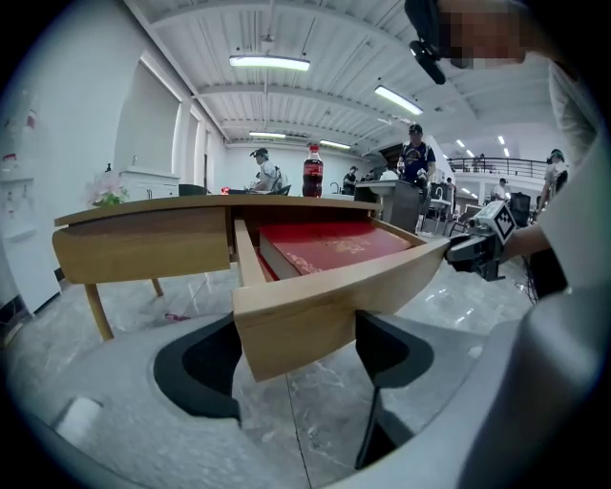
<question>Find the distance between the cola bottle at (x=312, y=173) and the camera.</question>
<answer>I'd say 396 millimeters.</answer>
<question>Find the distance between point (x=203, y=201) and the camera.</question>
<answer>I'd say 177 millimeters.</answer>
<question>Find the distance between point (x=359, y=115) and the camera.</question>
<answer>I'd say 3074 millimeters.</answer>
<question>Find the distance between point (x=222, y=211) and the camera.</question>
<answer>I'd say 200 millimeters.</answer>
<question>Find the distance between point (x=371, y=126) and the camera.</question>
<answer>I'd say 3545 millimeters.</answer>
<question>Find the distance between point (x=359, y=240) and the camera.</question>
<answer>I'd say 247 millimeters.</answer>
